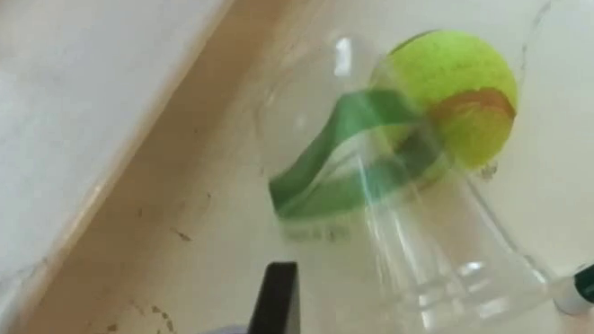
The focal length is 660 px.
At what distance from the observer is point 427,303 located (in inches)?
10.59

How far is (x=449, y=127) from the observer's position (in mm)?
255

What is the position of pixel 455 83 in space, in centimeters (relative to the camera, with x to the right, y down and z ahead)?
(6.1, -3.3, 25.2)

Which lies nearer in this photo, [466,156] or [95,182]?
[95,182]

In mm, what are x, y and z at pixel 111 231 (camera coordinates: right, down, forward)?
(-69, 24, 253)

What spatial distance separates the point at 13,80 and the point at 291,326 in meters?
0.112

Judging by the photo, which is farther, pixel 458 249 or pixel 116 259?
pixel 458 249

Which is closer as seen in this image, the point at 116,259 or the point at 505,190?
the point at 116,259

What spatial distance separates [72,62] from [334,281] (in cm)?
12.9

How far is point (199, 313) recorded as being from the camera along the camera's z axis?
246 millimetres

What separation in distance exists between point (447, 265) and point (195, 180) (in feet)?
0.369

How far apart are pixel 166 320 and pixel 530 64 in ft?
0.776

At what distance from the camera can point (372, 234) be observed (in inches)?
10.93

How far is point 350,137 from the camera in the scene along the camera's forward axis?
0.239 m

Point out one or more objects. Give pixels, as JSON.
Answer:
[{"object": "clear cup", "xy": [396, 226]}]

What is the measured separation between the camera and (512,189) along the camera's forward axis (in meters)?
0.310

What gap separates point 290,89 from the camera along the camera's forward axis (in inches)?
11.75

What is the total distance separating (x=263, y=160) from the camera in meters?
0.283
